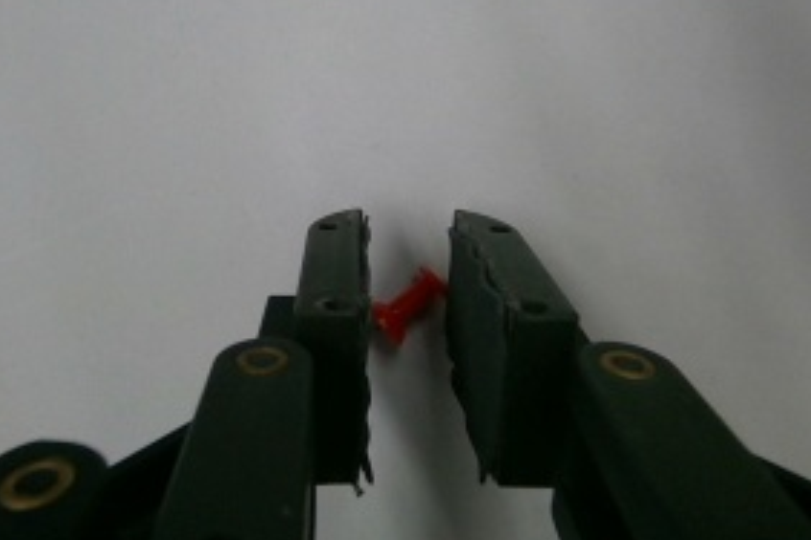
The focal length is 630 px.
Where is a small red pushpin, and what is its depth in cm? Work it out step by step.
Location: (406, 303)
Endpoints: (381, 331), (435, 276)
Apparent size = √((435 − 381)² + (331 − 276)²) = 77 px
Actual size ≈ 1.3 cm
Distance from the camera = focal length × actual size ÷ apparent size = 630 × 1.3 ÷ 77 = 10.6 cm
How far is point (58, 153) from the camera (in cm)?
13.0
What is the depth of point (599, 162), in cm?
11.4
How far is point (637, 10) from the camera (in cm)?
11.9
